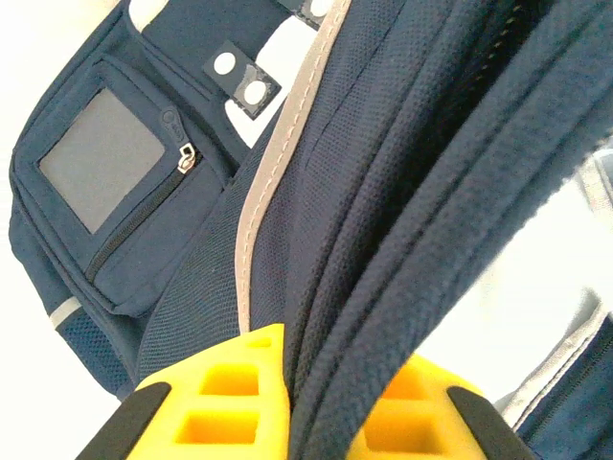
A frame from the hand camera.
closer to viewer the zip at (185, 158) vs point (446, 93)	point (446, 93)
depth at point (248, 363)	0.071 meters
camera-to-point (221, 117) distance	0.246 meters
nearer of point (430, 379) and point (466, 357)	point (430, 379)
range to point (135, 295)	0.247 meters
